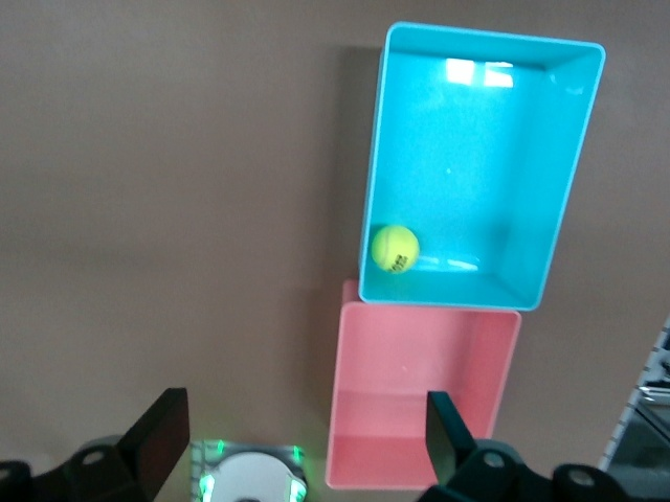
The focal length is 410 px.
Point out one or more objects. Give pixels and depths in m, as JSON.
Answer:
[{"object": "blue bin", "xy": [482, 167], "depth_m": 0.564}, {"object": "tennis ball", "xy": [395, 250], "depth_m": 0.542}, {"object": "pink bin", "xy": [356, 366], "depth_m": 0.660}]

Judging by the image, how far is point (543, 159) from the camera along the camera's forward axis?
51.9 cm

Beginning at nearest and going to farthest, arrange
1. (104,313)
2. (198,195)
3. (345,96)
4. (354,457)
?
(345,96), (198,195), (104,313), (354,457)

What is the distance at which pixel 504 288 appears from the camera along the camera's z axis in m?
0.571

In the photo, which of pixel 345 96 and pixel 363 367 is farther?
pixel 363 367

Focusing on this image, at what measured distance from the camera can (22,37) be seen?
482 millimetres

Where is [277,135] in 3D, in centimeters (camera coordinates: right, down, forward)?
(-7.9, -15.5, 53.6)

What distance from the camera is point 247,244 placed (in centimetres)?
58.6

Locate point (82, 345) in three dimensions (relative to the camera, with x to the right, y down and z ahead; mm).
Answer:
(-399, 145, 626)

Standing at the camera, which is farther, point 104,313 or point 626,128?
point 104,313

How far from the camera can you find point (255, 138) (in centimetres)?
53.5

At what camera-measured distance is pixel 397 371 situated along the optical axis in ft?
2.196

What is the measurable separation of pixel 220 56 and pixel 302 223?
23.6 centimetres

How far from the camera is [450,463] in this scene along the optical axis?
0.117 metres

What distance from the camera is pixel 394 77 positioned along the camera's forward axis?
516 mm

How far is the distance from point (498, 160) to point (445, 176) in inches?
3.01

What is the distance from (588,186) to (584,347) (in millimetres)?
276

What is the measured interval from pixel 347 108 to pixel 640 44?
1.269ft
